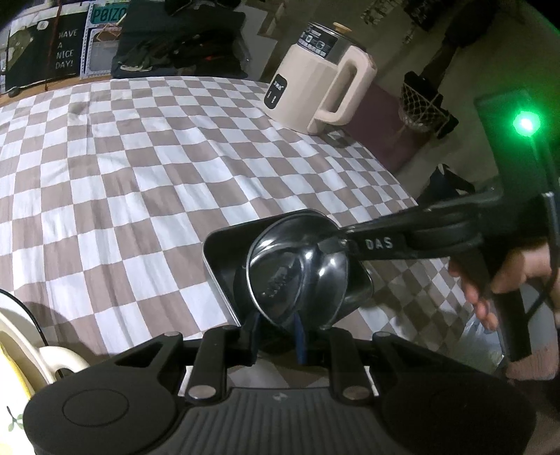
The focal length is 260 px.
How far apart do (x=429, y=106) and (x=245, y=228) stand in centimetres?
163.9

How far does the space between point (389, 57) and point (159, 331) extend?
2.527m

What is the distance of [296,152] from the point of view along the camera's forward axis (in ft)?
1.353

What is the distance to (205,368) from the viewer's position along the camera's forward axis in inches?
2.81

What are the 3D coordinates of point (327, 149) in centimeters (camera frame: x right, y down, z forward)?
(9.1, -20.1, 46.5)

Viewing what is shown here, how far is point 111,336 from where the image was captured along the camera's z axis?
162 millimetres

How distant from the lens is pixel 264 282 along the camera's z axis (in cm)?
16.8

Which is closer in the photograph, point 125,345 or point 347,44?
point 125,345

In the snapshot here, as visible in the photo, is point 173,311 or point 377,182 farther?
point 377,182

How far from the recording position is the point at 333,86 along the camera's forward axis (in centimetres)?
38.3

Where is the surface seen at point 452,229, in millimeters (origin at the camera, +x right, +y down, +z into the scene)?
(85, -13, 107)

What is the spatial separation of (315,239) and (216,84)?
1.588ft

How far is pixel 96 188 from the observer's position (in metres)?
0.223

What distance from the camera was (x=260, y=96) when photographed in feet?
1.656

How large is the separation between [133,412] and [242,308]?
12.1 centimetres

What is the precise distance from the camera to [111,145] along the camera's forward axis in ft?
0.860

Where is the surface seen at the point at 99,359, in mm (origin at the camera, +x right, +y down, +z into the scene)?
(-133, 77, 148)

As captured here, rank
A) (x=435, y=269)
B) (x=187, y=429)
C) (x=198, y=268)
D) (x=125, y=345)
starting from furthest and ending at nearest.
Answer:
(x=435, y=269)
(x=198, y=268)
(x=125, y=345)
(x=187, y=429)

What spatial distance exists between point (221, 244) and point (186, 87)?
0.412 m

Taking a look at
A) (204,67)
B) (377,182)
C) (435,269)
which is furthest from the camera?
(204,67)

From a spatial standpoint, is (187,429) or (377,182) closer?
(187,429)

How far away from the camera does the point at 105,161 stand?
0.246 metres

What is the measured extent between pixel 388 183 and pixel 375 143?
64.34 inches
